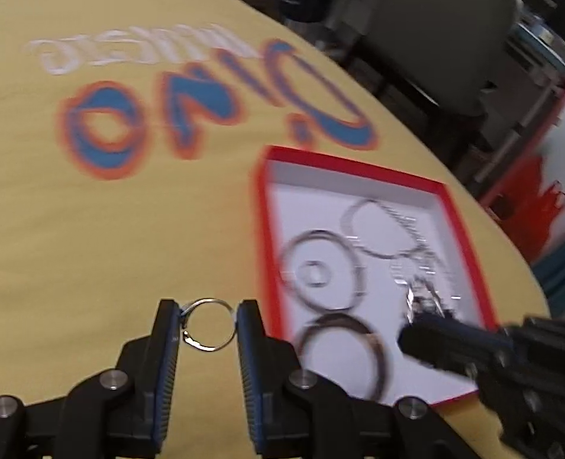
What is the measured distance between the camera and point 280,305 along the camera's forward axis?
213mm

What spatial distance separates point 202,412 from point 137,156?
19.6 cm

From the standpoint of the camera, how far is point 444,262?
339 mm

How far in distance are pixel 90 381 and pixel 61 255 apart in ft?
0.511

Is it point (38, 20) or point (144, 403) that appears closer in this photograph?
point (144, 403)

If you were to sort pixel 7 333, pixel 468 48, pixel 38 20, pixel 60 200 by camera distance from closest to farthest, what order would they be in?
pixel 7 333 → pixel 60 200 → pixel 38 20 → pixel 468 48

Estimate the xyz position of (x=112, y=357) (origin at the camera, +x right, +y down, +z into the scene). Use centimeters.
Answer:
(-9.1, 7.3, 17.7)

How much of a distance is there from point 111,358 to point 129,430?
0.435 feet

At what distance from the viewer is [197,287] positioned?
0.226 metres

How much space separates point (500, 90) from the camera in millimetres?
1201

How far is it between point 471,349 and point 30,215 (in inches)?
10.18

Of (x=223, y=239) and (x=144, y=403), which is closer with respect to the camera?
(x=144, y=403)

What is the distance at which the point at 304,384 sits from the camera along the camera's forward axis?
78 mm

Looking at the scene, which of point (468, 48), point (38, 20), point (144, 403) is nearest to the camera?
point (144, 403)

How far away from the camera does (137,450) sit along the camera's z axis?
2.48 inches

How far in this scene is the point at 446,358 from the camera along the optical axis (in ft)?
0.420

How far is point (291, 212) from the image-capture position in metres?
0.298

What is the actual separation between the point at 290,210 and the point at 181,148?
10.4cm

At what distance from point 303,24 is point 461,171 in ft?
3.597

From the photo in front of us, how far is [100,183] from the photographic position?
0.237 metres

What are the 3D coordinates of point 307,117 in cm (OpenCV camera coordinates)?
(3.0, -12.0, 38.0)

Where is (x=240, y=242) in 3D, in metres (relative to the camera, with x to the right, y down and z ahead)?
(-0.030, 0.010, 0.261)

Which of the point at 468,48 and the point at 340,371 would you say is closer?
the point at 340,371
